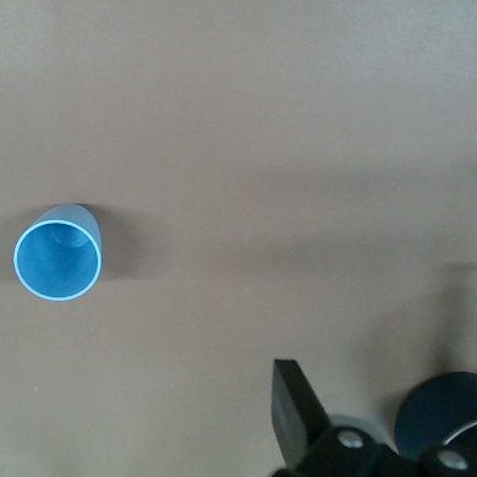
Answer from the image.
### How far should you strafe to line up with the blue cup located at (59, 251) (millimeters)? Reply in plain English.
I'd say 106 millimetres left.

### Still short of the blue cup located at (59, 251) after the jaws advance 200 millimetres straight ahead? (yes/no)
Yes.

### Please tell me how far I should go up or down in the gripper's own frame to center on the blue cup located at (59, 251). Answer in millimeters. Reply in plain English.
Shift 39 millimetres down.

